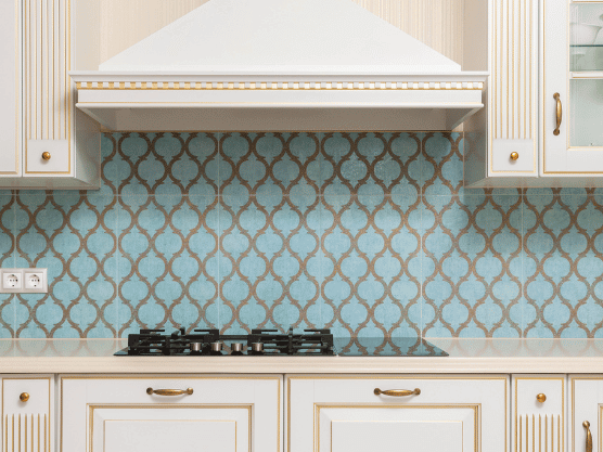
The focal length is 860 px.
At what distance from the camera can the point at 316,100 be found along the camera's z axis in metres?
2.22

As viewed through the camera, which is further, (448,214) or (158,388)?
(448,214)

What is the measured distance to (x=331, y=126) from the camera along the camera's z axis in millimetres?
2618

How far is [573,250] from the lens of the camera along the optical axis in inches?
107

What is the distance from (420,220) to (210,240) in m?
0.64

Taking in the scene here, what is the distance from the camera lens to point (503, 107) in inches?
93.4

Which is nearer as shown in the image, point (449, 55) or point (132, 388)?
point (132, 388)

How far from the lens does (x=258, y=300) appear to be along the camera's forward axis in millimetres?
2647

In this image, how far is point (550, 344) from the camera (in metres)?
2.51

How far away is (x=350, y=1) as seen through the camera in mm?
2416

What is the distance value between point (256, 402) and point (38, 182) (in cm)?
89

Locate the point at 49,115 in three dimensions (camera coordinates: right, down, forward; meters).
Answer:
(-0.68, -0.30, 2.28)

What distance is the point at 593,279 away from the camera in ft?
8.90

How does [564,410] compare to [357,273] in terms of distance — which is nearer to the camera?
[564,410]

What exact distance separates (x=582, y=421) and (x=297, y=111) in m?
1.15

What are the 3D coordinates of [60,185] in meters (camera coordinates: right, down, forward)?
(-0.72, -0.12, 2.53)

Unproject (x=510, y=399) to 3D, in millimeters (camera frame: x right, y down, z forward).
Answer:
(511, 429, 2163)

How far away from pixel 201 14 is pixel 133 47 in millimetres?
211

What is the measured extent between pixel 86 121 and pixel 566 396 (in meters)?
1.47

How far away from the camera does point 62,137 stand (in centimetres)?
228

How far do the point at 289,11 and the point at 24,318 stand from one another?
1.21 meters
